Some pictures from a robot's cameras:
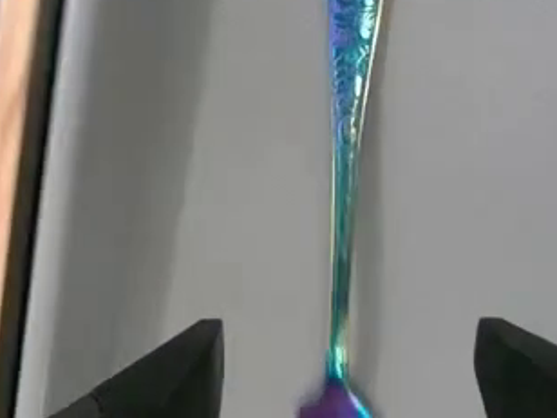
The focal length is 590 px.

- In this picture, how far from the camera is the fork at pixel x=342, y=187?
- roughly 15.0 cm
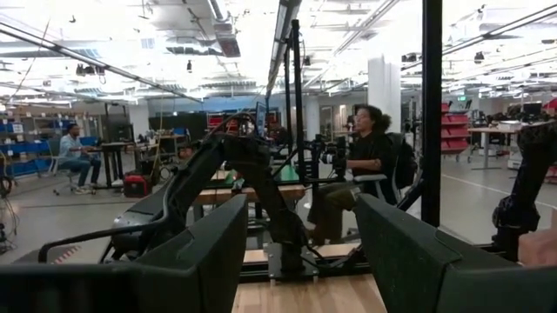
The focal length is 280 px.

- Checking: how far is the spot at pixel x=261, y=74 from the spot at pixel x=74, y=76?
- roughly 332.8 cm
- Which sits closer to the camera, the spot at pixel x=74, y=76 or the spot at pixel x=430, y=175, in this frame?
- the spot at pixel x=430, y=175
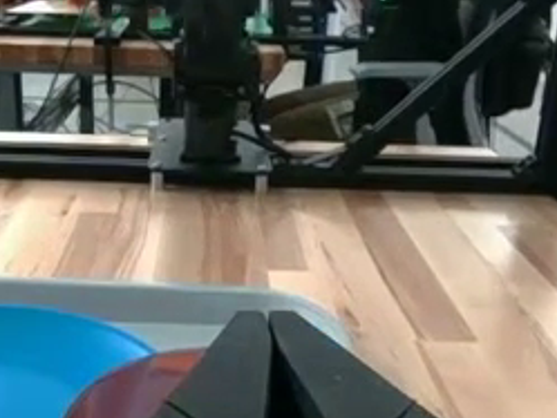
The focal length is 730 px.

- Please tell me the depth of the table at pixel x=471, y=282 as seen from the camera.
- roughly 57.0 cm
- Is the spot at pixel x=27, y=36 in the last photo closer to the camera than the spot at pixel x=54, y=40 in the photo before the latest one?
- yes
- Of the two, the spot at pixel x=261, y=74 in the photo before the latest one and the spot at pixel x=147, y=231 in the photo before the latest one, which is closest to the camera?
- the spot at pixel x=147, y=231 in the photo before the latest one
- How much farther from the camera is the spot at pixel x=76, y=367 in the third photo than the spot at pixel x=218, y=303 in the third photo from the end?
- 23.0 cm
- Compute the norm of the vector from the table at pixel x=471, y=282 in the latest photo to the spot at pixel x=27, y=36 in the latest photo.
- roughly 140.9 cm
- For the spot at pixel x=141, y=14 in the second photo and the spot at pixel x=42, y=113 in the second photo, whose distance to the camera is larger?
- the spot at pixel x=42, y=113 in the second photo
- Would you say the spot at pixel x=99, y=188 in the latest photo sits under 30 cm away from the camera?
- no
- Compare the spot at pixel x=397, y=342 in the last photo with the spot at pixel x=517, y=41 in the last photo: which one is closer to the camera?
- the spot at pixel x=397, y=342 in the last photo
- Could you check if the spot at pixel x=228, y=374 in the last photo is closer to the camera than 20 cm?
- yes
